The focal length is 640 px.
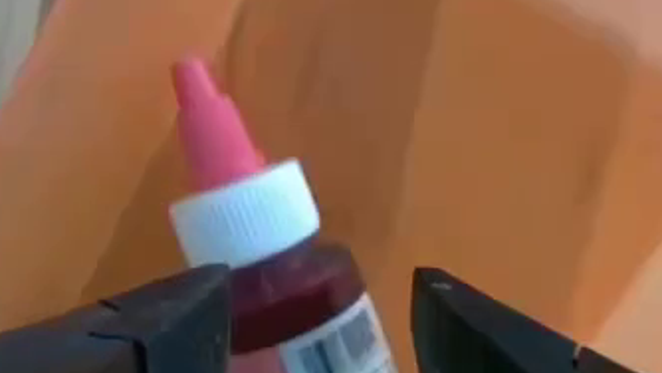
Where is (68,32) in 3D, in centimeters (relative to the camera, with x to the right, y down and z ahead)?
(-5.8, -3.4, 13.6)

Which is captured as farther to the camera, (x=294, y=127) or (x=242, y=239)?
(x=294, y=127)

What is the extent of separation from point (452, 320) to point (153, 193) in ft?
0.259

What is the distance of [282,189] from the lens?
11.0 centimetres

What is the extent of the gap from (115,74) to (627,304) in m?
0.123

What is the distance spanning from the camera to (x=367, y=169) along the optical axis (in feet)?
0.463

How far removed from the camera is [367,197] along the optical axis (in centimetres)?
14.2

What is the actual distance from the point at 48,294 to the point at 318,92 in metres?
0.078

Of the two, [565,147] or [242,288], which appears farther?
[565,147]

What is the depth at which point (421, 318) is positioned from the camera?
101mm

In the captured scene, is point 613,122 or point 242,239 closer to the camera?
point 242,239

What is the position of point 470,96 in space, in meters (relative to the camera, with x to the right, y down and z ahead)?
(0.029, -0.019, 0.140)

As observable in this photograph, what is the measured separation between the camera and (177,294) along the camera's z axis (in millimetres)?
84

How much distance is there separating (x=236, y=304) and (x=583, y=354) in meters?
0.053

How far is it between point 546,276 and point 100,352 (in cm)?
11.1

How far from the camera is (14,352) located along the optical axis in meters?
0.058

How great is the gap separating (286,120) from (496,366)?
7.7 cm

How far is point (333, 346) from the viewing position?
10.7cm

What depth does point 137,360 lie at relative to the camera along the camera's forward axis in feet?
0.201

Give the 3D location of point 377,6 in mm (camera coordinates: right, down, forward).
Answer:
(10, -38, 137)

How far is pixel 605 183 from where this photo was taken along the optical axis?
14.3 centimetres
